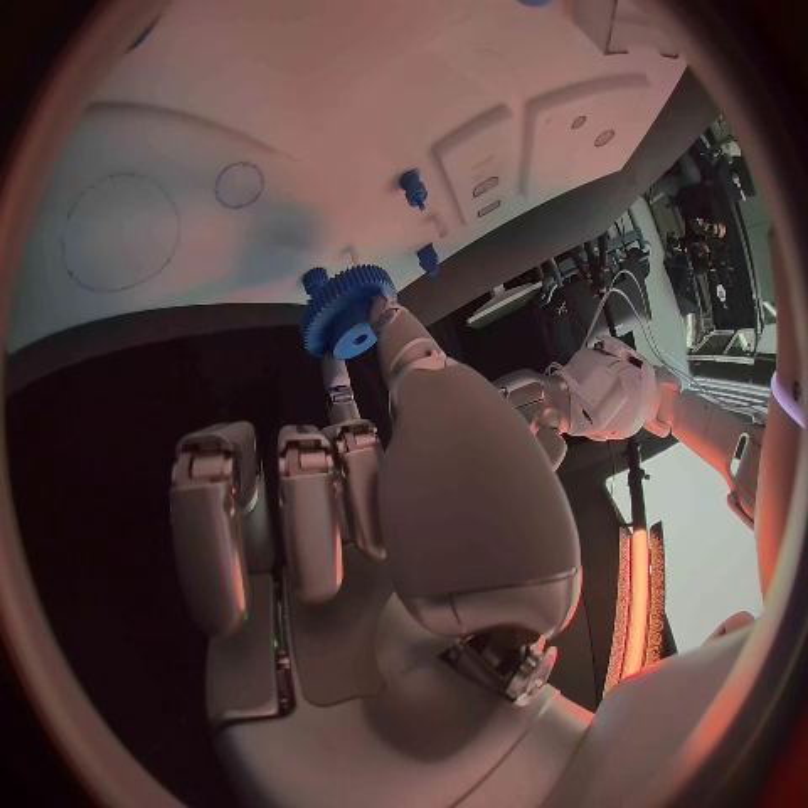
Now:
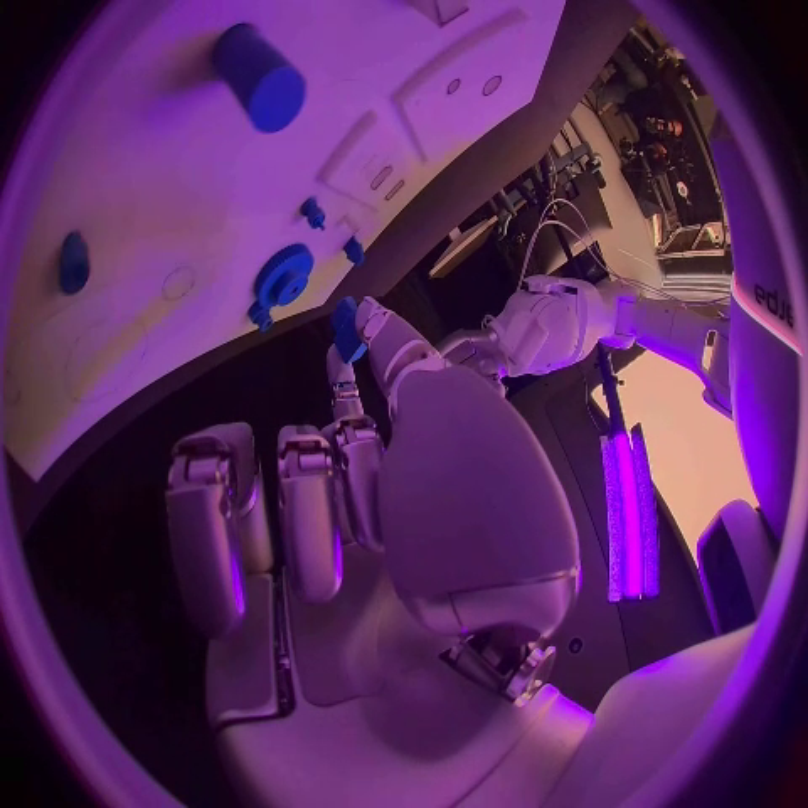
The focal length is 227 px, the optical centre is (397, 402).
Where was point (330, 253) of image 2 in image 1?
[406, 250]
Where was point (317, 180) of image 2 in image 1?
[429, 153]
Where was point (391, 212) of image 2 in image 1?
[472, 235]
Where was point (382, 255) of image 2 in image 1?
[444, 281]
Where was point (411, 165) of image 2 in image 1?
[512, 189]
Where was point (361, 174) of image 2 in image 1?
[472, 170]
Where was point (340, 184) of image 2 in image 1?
[450, 170]
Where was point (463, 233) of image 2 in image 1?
[507, 290]
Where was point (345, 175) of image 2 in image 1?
[460, 162]
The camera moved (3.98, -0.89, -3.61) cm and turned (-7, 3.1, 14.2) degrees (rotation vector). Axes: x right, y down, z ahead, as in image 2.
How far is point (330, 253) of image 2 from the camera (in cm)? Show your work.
Match in image 1: (406, 250)
Lens distortion: too large to triangulate
Estimated depth ≈ 23.7 cm
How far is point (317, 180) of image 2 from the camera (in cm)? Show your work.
Match in image 1: (429, 153)
Lens distortion: too large to triangulate
Estimated depth ≈ 12.7 cm
